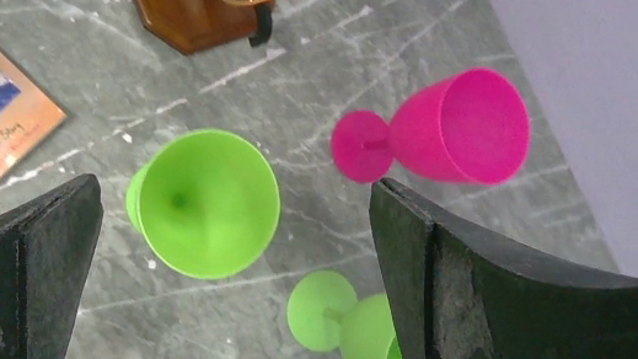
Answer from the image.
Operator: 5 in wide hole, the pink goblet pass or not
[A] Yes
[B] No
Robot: [A]
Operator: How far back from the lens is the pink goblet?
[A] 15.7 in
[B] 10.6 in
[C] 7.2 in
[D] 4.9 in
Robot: [A]
